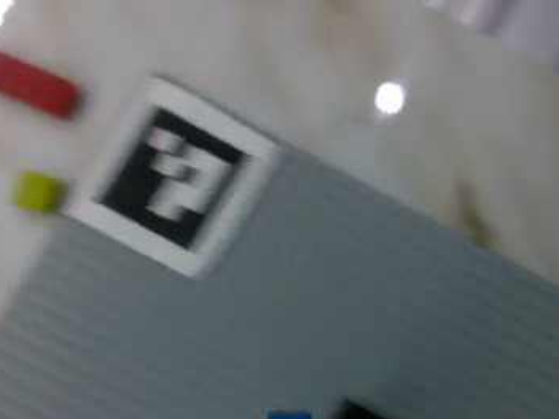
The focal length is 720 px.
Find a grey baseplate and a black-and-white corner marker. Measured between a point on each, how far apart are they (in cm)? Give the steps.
Grey baseplate: at (136, 367), depth ~ 30.6 cm
Black-and-white corner marker: at (168, 190), depth ~ 31.2 cm
Gap across the image ~ 7.7 cm
Depth gap = 31.2 - 30.6 = 0.6 cm
Straight-line distance = sqrt(gap across the image**2 + depth gap**2) = sqrt(7.7**2 + 0.6**2) = 7.7 cm
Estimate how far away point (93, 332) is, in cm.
30.7
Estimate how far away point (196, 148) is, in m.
0.314
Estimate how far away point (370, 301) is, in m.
0.313
